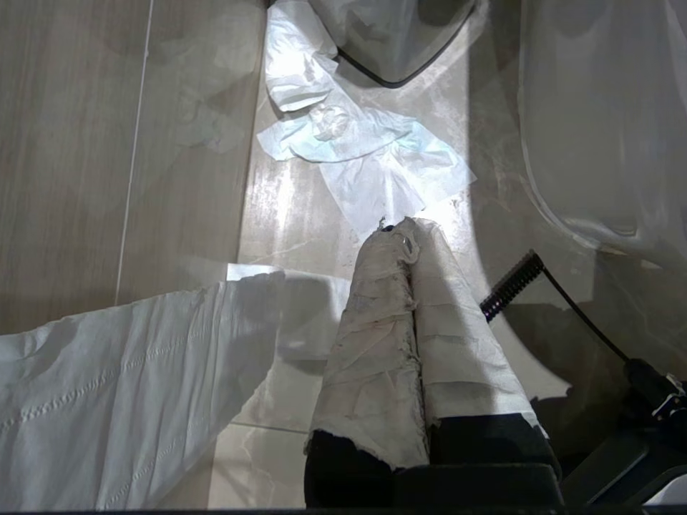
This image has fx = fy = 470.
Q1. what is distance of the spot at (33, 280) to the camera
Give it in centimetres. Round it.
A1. 24 cm

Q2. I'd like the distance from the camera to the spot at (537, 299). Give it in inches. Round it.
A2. 23 in

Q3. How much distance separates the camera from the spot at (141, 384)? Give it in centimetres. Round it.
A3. 16 cm

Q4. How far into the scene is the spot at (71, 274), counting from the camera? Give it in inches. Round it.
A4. 11 in

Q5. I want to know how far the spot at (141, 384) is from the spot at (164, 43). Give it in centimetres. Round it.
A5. 26 cm

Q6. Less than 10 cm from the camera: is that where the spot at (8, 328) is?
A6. no

